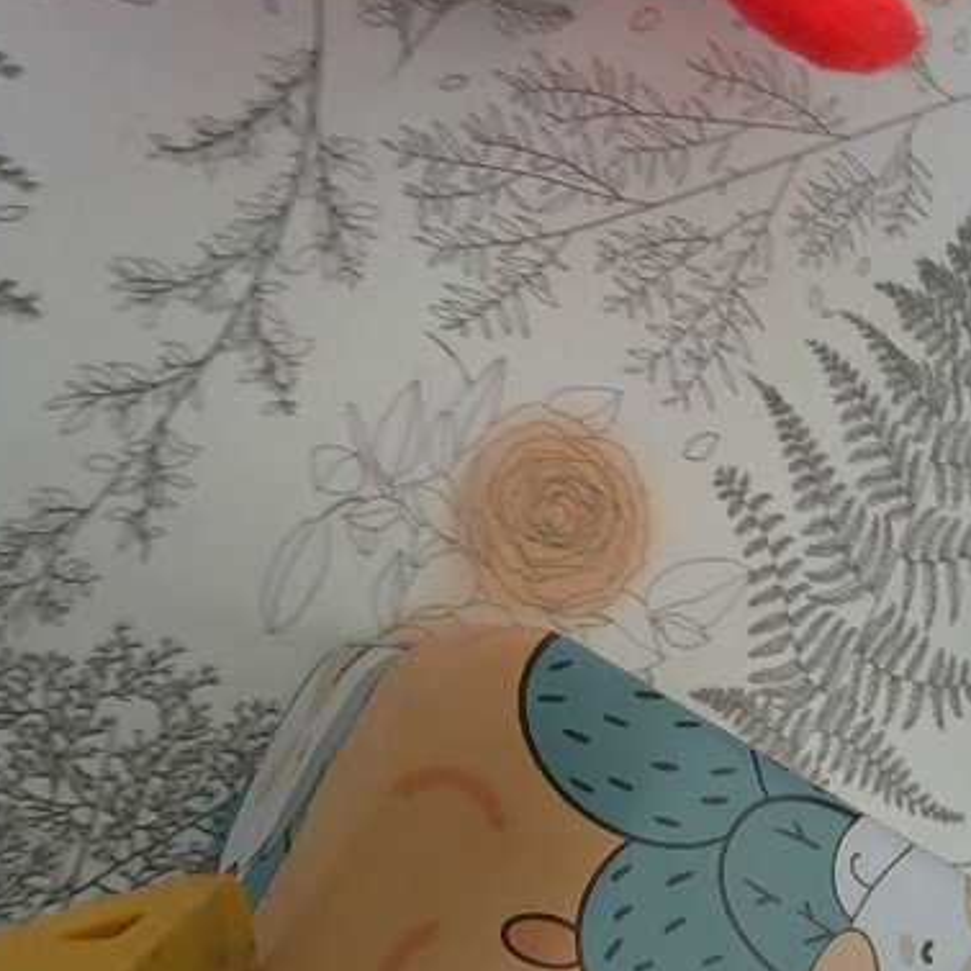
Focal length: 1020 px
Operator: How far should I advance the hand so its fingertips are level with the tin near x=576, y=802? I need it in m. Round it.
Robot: 0.02
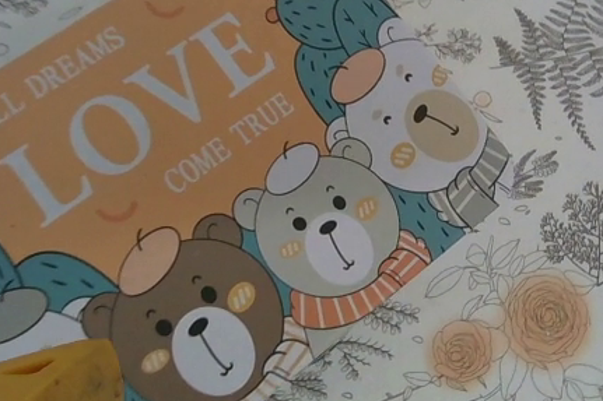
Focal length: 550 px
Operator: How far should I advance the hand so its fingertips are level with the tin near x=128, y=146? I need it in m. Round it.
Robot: 0.08
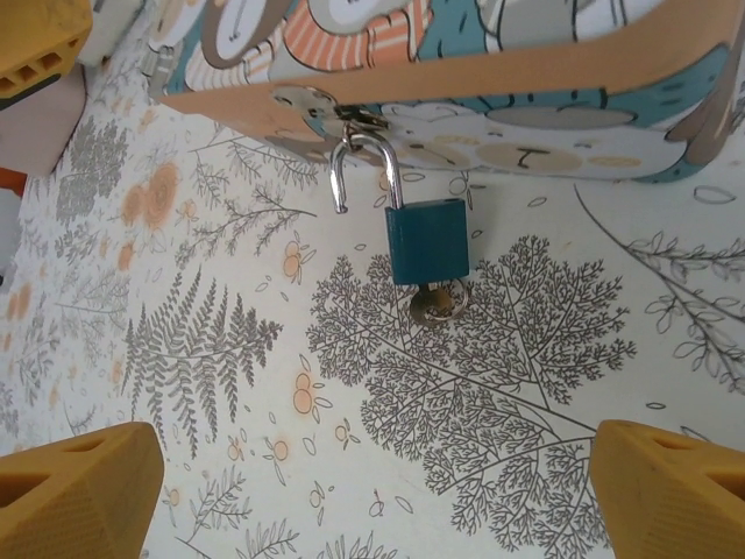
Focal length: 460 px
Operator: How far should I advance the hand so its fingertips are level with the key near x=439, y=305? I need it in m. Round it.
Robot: 0.06
